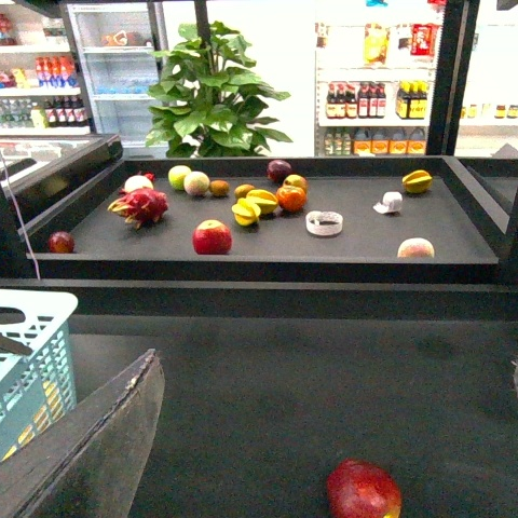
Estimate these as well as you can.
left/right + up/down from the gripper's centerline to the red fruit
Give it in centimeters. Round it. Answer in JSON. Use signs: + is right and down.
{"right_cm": 7, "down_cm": 38}
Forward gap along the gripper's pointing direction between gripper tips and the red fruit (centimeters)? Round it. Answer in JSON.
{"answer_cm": 21}
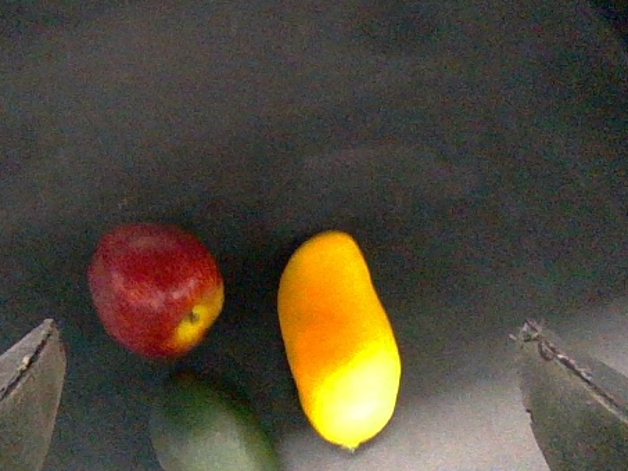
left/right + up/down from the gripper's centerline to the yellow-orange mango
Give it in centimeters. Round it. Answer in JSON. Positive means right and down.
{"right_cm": 4, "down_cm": 11}
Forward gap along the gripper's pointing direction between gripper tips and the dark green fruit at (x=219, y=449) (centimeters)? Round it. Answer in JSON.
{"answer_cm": 9}
